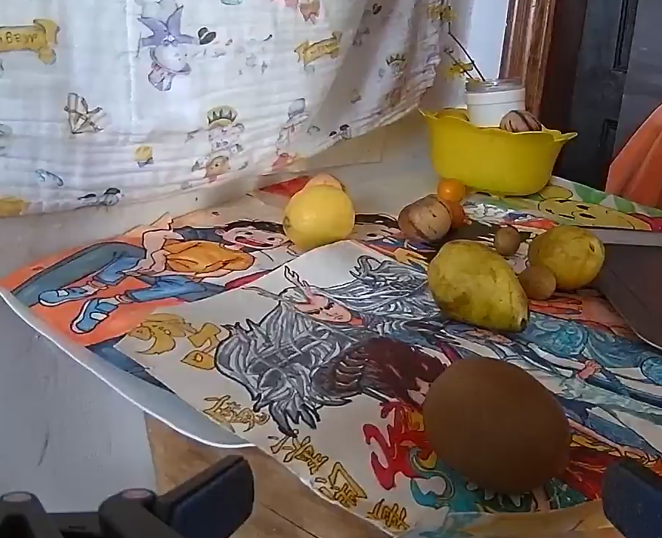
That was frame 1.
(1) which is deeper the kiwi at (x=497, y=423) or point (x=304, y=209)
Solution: Point (x=304, y=209)
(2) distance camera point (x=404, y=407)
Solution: 237 mm
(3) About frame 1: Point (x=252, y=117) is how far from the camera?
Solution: 481 mm
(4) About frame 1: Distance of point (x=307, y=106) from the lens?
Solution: 538 mm
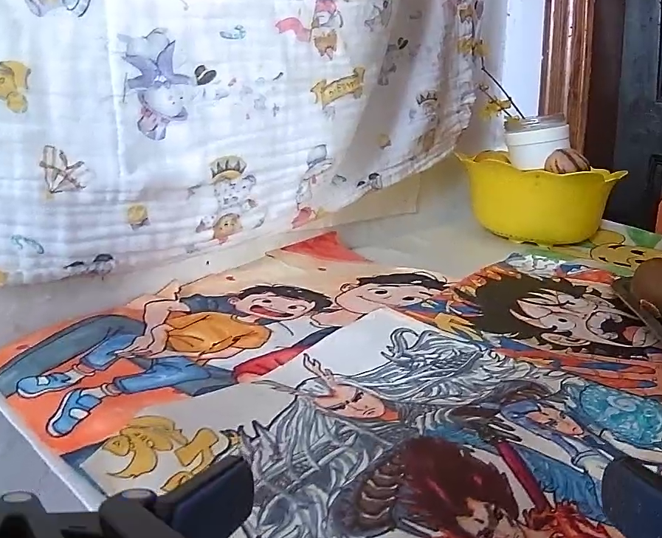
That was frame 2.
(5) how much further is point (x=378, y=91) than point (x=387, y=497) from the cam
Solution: 373 mm
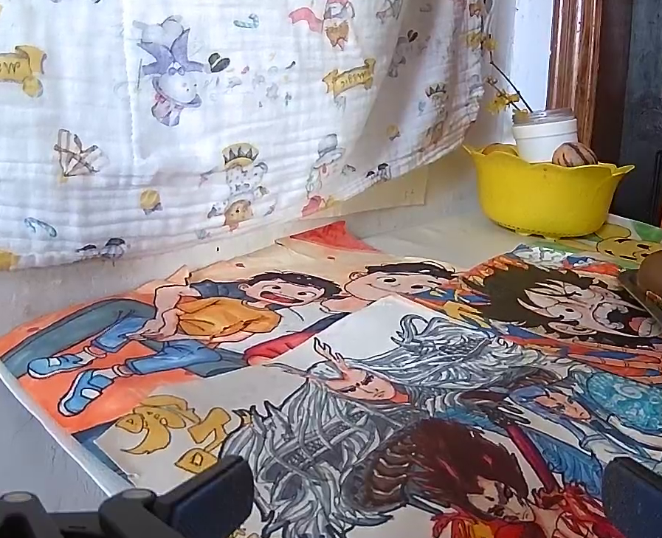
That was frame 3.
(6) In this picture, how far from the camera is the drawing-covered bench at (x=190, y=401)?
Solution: 244 mm
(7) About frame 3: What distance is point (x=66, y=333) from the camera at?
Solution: 322 mm
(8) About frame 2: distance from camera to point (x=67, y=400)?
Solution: 263 mm
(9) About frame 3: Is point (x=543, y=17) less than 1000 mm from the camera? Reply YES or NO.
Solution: YES
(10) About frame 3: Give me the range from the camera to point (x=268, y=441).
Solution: 217 mm
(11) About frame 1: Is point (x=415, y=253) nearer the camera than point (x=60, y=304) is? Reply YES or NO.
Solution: NO
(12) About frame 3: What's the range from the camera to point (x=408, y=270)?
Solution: 500 mm
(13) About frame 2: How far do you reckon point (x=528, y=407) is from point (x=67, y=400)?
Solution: 244 mm
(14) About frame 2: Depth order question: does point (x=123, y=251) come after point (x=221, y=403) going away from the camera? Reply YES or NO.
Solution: YES
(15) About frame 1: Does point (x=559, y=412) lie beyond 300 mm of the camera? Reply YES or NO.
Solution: NO
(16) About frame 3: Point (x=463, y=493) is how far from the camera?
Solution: 182 mm
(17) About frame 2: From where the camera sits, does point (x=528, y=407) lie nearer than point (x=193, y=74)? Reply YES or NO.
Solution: YES
